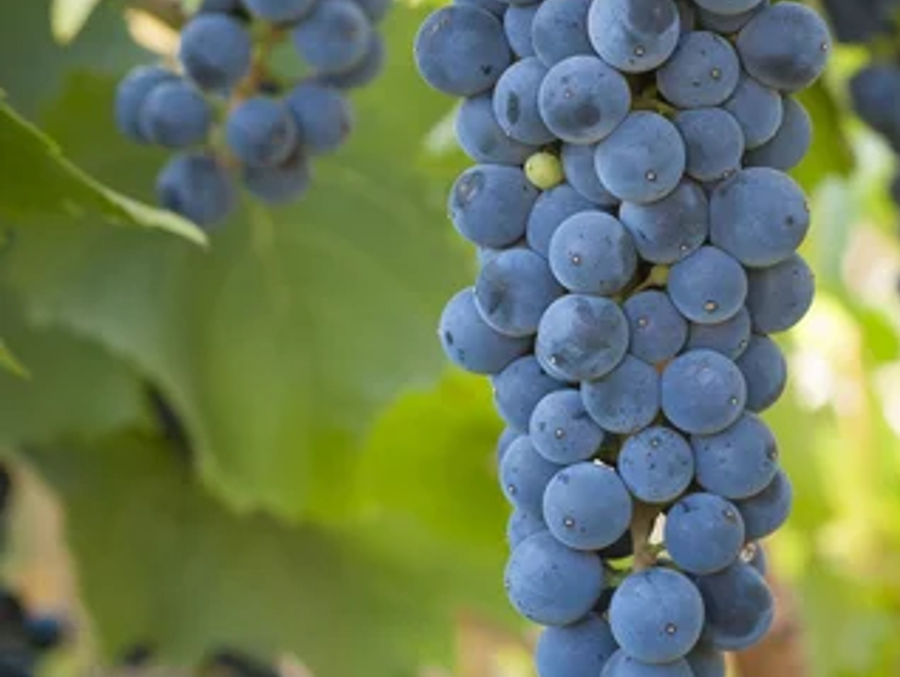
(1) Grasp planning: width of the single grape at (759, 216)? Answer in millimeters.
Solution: 14
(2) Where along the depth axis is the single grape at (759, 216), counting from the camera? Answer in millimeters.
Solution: 419
